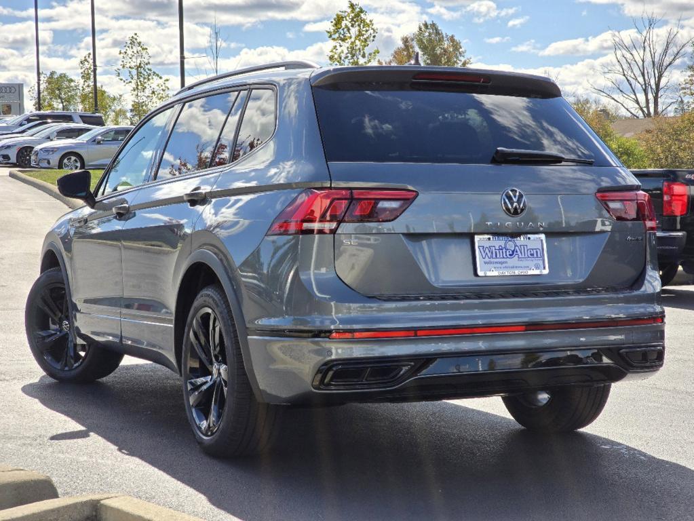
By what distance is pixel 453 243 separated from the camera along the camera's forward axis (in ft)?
14.3

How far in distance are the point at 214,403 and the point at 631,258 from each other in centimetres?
207

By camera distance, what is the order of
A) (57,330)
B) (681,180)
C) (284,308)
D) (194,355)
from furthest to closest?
(681,180) → (57,330) → (194,355) → (284,308)

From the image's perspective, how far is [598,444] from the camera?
18.0 feet

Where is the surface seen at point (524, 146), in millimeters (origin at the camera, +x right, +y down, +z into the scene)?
(802, -515, 4734)

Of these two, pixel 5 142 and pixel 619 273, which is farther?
pixel 5 142

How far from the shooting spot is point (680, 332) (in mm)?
9539

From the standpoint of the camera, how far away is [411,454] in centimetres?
528

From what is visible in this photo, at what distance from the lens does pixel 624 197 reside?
4.77 m

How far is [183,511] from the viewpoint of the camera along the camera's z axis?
4293 millimetres

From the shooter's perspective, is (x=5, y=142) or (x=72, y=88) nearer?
(x=5, y=142)

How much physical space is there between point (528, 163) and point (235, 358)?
157 centimetres

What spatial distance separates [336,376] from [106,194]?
3.04m

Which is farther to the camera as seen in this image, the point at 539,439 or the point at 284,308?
the point at 539,439

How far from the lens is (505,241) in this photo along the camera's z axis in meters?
4.44

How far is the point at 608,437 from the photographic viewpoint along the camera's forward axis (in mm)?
5652

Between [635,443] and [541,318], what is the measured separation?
1.49 meters

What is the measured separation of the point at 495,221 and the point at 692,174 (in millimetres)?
8089

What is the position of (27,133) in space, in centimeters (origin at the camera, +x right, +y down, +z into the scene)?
(-1219, -483, 3988)

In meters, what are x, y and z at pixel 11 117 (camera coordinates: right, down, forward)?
(-17.34, -7.42, 54.06)

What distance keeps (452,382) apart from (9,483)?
1.77 meters

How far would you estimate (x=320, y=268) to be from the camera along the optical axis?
166 inches

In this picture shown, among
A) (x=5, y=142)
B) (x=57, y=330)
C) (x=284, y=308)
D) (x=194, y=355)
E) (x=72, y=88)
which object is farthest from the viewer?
(x=72, y=88)
